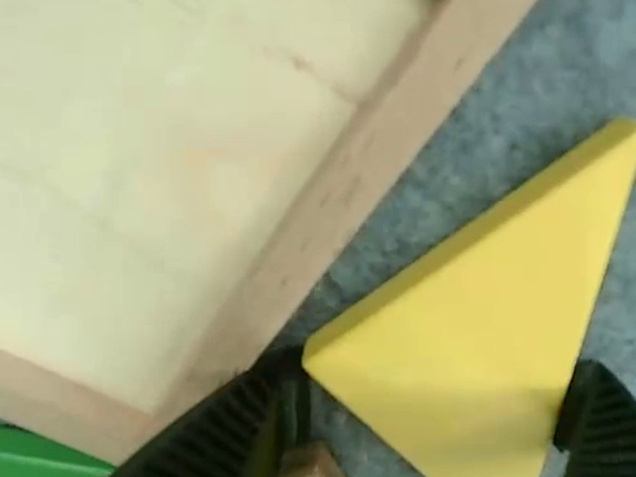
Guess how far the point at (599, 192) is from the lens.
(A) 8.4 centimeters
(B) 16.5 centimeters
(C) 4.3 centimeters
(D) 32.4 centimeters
A
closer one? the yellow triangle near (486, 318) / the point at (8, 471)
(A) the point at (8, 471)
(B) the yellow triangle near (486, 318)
B
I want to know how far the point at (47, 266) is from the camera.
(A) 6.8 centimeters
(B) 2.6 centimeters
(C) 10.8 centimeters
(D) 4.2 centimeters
C
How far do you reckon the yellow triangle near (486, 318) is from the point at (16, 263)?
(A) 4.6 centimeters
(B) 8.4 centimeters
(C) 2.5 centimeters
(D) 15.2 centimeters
B
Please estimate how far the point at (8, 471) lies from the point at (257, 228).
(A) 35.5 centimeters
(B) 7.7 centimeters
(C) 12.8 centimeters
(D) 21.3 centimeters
B
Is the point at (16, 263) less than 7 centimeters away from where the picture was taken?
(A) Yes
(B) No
B
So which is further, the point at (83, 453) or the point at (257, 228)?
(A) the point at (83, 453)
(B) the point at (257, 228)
A
